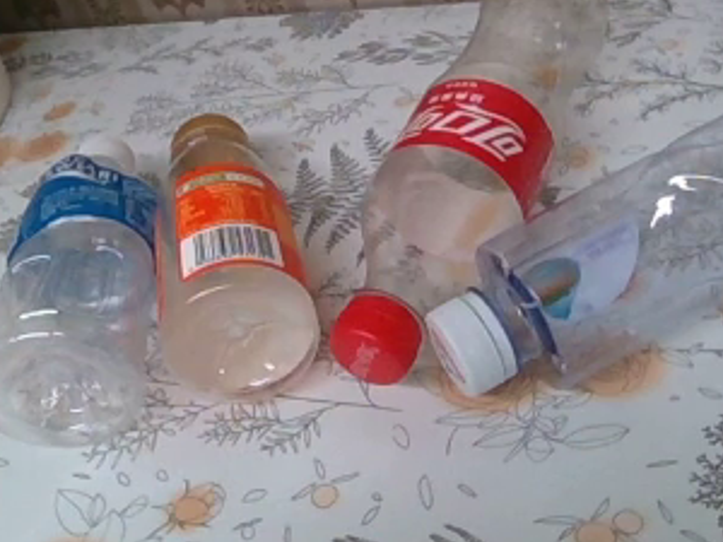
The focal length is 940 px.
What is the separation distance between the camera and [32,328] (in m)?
0.344

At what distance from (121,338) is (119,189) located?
0.079m

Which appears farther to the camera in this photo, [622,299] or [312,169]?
[312,169]

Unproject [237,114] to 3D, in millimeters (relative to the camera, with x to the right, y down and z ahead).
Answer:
(-71, -89, 529)

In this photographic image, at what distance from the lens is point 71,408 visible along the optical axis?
1.177 feet

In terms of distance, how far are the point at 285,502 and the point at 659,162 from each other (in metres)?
0.175

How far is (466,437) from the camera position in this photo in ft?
1.101

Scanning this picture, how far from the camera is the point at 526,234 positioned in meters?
0.322

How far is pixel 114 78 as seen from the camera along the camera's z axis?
60.2cm

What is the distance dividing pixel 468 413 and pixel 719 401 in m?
0.082

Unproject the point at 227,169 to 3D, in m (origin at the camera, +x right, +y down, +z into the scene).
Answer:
(-0.056, -0.042, 0.389)

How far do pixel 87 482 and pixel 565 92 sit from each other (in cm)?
26.9

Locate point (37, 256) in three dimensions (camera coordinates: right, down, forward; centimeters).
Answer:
(-13.1, -0.6, 37.5)

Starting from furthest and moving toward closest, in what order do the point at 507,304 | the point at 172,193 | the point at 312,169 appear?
the point at 312,169
the point at 172,193
the point at 507,304

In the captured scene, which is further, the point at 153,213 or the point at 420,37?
the point at 420,37

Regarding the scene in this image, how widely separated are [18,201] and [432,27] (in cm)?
26.0

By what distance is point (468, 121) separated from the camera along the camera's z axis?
0.365 meters

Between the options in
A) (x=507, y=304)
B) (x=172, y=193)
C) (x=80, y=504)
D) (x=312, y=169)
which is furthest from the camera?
(x=312, y=169)

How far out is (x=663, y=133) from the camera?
0.427 metres

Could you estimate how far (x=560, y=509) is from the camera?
30.8cm

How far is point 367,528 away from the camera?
32.0 centimetres

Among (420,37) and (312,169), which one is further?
(420,37)
